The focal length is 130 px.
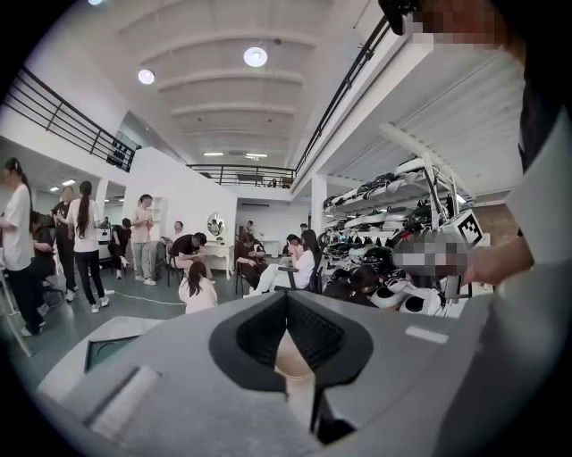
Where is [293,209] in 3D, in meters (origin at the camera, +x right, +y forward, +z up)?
(0.347, 5.970, 0.739)

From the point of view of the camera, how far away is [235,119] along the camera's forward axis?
5.145 meters

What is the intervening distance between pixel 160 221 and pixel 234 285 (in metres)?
2.629

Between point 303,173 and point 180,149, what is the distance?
22.590 ft

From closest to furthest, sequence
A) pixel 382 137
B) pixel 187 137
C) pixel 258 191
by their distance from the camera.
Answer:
pixel 382 137 < pixel 258 191 < pixel 187 137

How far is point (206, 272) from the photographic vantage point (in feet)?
4.734

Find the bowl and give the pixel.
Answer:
(292, 354)

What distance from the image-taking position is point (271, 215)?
578.9cm

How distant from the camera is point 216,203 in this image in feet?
10.940

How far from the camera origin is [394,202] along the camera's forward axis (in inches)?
60.53

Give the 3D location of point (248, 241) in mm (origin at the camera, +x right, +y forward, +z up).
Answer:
(-606, 2118, -251)

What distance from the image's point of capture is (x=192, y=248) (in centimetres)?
222.8

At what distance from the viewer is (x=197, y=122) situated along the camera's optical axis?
492.5 centimetres

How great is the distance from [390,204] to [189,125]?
8528 millimetres

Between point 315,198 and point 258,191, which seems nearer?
point 315,198

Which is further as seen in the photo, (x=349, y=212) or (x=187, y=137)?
(x=187, y=137)

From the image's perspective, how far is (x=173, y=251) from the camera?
77.98 inches

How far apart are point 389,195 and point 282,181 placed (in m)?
4.897
